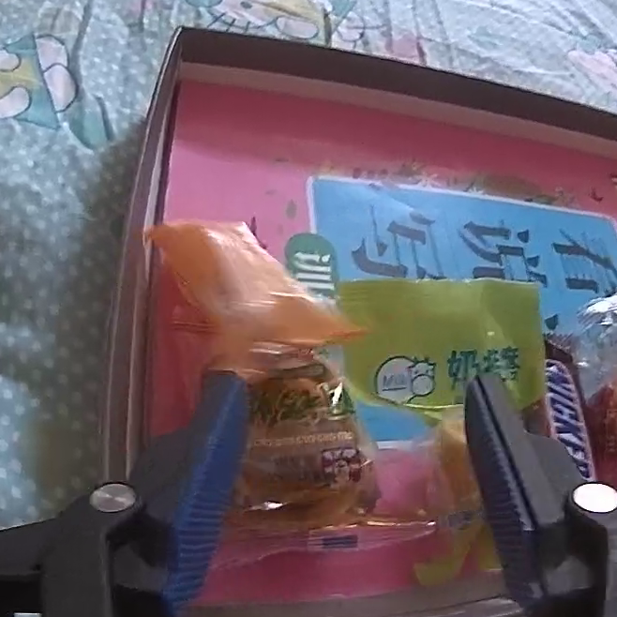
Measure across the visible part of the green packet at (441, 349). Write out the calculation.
Physical size ≈ 3.9 cm
Opposite edges: (441, 280), (441, 412)
Size in the image = 412 - 280 = 132 px
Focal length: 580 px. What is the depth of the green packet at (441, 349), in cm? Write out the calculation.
Depth = focal length × physical size / size in the image = 580 × 3.9 / 132 = 17.1 cm
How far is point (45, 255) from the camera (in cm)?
17.7
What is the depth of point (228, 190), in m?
0.219
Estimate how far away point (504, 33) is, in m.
0.382
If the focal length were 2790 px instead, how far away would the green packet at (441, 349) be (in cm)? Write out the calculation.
Depth = focal length × physical size / size in the image = 2790 × 3.9 / 132 = 82.4 cm
